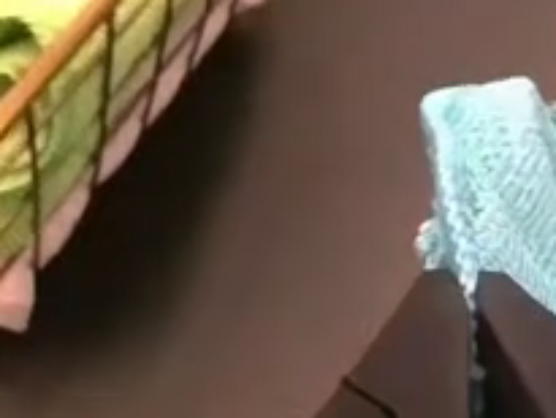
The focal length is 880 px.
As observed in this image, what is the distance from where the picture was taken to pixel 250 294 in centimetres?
28.0

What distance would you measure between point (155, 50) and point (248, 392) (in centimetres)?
10.2

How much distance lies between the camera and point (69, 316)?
27.6 centimetres

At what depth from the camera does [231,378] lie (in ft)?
0.874

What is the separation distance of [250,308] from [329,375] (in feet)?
0.107

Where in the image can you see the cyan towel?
[467,191]

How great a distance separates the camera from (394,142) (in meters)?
0.309

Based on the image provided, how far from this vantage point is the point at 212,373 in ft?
0.878

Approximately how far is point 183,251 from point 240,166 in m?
0.036

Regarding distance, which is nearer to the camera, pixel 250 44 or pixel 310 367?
pixel 310 367

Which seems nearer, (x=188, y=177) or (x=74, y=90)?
(x=74, y=90)

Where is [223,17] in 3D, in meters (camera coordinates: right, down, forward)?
(-0.018, -0.065, 0.299)

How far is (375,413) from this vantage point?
0.070 metres

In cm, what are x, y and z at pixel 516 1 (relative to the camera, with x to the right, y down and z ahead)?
(9.7, -8.4, 34.4)

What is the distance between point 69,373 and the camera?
267 millimetres

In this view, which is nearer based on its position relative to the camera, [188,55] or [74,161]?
[74,161]

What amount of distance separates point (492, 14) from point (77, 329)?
195 mm

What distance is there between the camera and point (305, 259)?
286 mm
